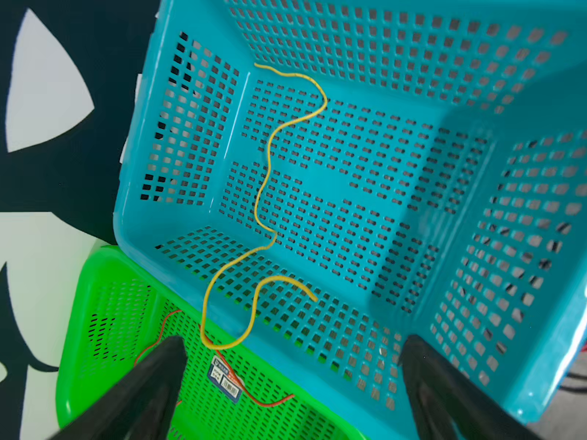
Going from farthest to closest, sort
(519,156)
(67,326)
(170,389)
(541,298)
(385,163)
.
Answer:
(67,326), (385,163), (519,156), (541,298), (170,389)

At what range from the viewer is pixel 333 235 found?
0.882ft

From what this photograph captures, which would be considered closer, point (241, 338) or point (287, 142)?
point (241, 338)

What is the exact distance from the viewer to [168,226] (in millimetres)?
280

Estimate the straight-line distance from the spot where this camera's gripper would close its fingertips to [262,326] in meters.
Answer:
0.113

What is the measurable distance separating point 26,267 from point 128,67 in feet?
0.778

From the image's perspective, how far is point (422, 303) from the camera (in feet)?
0.785

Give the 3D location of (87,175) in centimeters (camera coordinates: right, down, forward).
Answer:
(-24.2, -5.0, 28.2)

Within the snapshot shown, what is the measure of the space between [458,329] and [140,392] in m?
0.207

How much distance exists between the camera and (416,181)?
0.235m

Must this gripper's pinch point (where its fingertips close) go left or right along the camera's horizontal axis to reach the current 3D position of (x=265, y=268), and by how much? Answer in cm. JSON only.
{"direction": "left", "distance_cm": 2.8}

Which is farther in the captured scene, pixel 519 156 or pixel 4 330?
pixel 4 330

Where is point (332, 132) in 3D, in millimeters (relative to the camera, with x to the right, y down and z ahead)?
(41, -88, 261)

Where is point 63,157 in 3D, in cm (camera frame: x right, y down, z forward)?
(-24.7, -6.3, 25.6)

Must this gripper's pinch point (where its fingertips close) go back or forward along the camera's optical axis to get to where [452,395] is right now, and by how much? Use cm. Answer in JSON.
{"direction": "back", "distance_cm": 2.7}

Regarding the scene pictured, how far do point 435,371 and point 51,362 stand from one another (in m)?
0.456

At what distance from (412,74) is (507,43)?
0.211 ft

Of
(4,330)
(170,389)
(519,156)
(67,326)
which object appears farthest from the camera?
(67,326)

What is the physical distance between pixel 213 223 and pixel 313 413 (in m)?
0.239

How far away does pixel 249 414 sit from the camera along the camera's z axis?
0.314 m

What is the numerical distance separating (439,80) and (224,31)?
0.692 ft

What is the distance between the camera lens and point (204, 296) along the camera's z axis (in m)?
0.212

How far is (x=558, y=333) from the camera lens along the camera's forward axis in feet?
0.416

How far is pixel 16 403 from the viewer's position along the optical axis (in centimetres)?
30.3

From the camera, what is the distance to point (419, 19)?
0.527ft

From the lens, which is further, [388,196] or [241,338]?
[388,196]

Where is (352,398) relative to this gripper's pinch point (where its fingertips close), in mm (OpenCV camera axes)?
(41, 65, 74)
